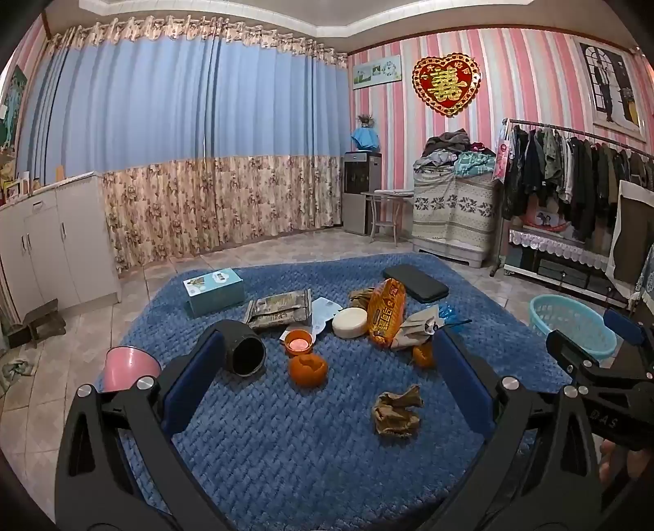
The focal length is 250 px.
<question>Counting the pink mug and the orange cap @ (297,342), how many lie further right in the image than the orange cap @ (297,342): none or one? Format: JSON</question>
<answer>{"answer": "none"}</answer>
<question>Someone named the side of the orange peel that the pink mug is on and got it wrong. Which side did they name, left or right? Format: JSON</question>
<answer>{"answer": "right"}</answer>
